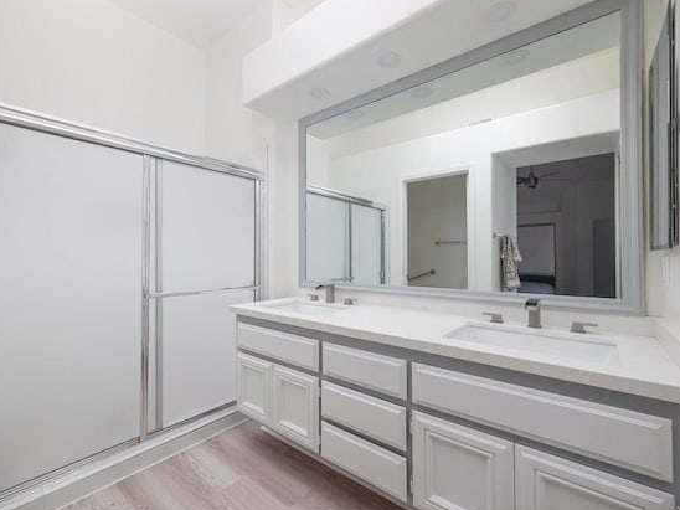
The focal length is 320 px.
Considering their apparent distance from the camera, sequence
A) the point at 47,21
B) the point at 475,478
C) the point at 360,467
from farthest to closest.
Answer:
the point at 47,21
the point at 360,467
the point at 475,478

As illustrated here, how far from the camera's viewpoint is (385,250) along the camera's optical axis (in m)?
1.95

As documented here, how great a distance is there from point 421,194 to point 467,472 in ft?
4.20

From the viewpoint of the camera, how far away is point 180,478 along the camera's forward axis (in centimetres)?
162

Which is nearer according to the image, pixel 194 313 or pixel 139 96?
pixel 194 313

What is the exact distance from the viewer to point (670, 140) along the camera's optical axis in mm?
929

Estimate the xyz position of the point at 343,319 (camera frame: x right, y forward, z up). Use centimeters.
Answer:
(1, 153, -31)

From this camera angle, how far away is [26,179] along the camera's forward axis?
1359 mm

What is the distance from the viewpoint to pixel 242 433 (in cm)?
205

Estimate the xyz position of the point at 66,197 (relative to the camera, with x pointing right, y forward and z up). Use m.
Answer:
(-1.31, 1.48, 0.27)

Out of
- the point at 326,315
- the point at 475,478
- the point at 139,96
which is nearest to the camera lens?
the point at 475,478

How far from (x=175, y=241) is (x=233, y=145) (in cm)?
105

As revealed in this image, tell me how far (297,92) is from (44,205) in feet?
4.70

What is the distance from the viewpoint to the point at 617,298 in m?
1.25

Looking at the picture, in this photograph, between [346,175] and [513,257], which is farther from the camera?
[346,175]

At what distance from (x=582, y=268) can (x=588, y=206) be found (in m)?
0.26

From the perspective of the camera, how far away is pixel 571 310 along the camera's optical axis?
1.33m

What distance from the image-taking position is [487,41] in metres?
1.48

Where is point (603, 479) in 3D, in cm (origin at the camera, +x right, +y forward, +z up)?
(70, 86, -59)

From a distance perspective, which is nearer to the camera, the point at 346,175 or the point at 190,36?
the point at 346,175

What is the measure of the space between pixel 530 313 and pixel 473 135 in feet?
2.94

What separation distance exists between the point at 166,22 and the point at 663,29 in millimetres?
2979

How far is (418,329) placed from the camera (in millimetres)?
1308
